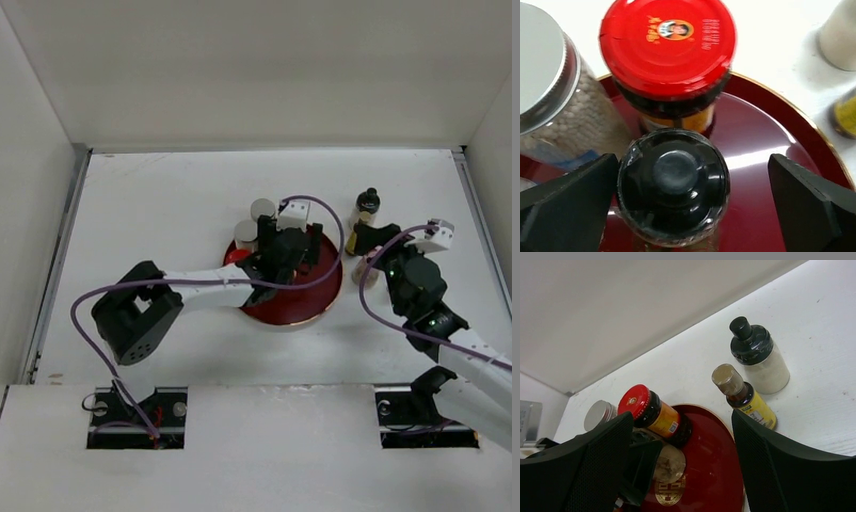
The photo places the spot at pixel (663, 114) at a depth of 6 in.
The photo places the spot at pixel (550, 137) at a depth of 5 in.
The photo places the black-capped bottle located at (673, 187) at a depth of 5 in.
The photo places the red-capped jar located at (667, 36) at a depth of 5 in.
The photo places the spot at pixel (774, 12) at a depth of 12 in.
The photo places the spot at pixel (731, 92) at a depth of 11 in.
